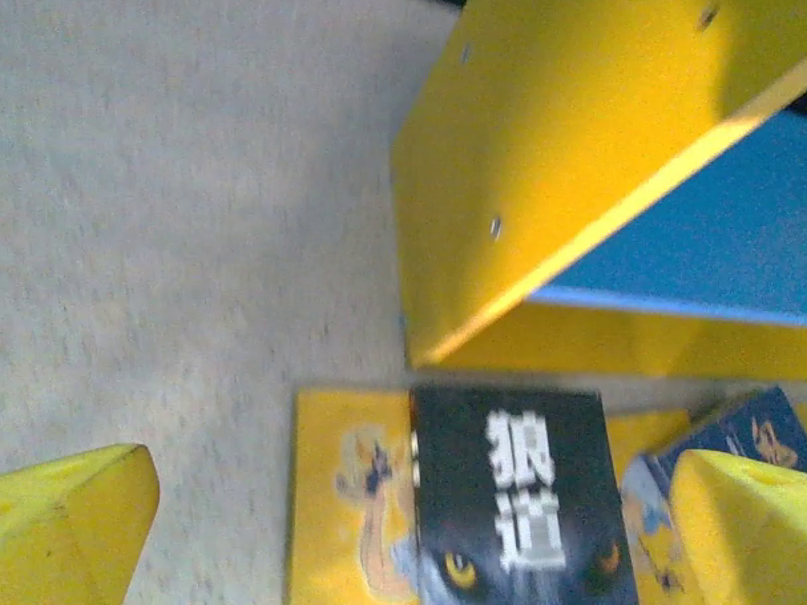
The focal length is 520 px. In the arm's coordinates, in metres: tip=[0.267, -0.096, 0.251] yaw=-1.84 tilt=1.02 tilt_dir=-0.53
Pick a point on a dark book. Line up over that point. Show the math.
Dark book: pixel (520, 517)
Going straight down, the gripper lands at: (242, 532)
Gap right in the picture: about 0.162 m
Gap up in the picture: about 0.013 m
Picture right, in the arm's axes = (cos(yaw), sin(yaw)) = (cos(-1.84), sin(-1.84)) = (-0.266, -0.964)
Picture up, in the arm's axes = (-sin(yaw), cos(yaw)) = (0.964, -0.266)
Move = gap right * picture right + gap up * picture up = 0.162 * (-0.266, -0.964) + 0.013 * (0.964, -0.266) = (-0.031, -0.160) m
New position = tip + move = (0.267, -0.096) + (-0.031, -0.160) = (0.236, -0.256) m
Distance to move = sqrt((-0.031)^2 + (-0.160)^2) = 0.163 m
Lined up before moving (within 0.02 m)? 0.163 >= 0.02, so no
